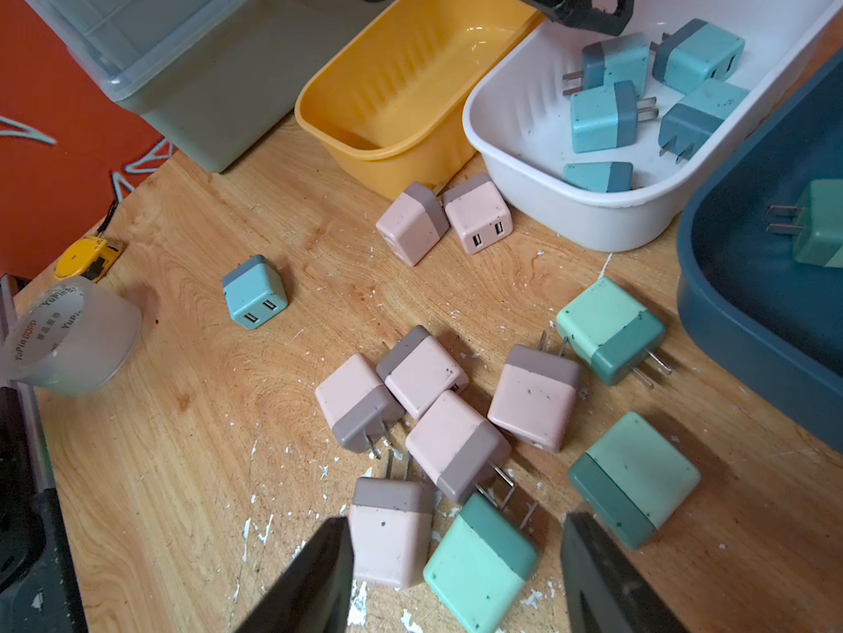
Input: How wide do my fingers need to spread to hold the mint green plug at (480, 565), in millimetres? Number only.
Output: 40
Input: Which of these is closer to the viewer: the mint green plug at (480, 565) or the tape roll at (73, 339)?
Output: mint green plug
